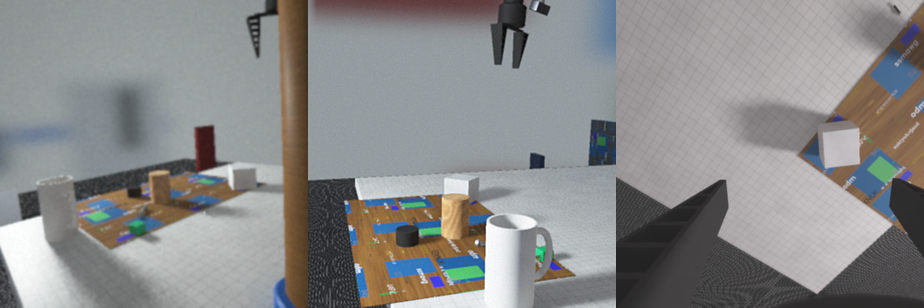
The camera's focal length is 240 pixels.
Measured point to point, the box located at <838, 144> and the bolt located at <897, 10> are 0.24 m apart.
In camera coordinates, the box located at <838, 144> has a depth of 0.42 m.
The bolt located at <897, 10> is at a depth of 0.39 m.
